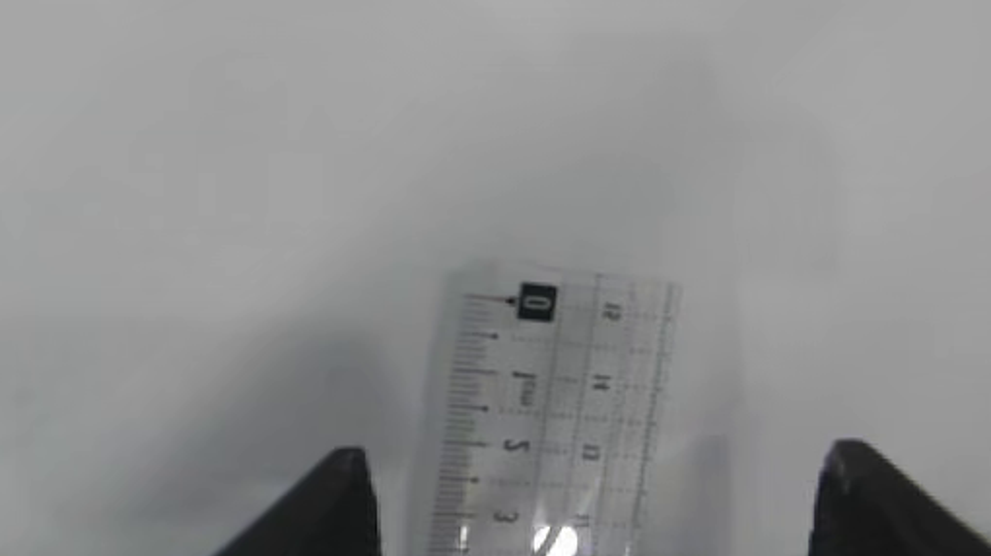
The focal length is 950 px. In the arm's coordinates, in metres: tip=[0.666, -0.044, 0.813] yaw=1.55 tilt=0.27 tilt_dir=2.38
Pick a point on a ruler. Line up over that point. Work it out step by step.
Ruler: at (552, 362)
Where the gripper would land: (562, 409)
Gap right in the image ≈ -0.001 m
Gap up in the image ≈ 0.007 m
Image right, in the arm's axes = (cos(yaw), sin(yaw)) = (cos(1.55), sin(1.55)) = (0.021, 1.000)
Image up, in the arm's axes = (-sin(yaw), cos(yaw)) = (-1.000, 0.021)
Move = gap right × image right + gap up × image up = -0.001 × (0.021, 1.000) + 0.007 × (-1.000, 0.021) = (-0.007, -0.001) m
Goal = tip + move = (0.666, -0.044) + (-0.007, -0.001) = (0.659, -0.045) m
Distance to move = √((-0.007)² + (-0.001)²) = 0.007 m
Lined up to begin with (within 0.02 m)? 0.007 < 0.02, so yes
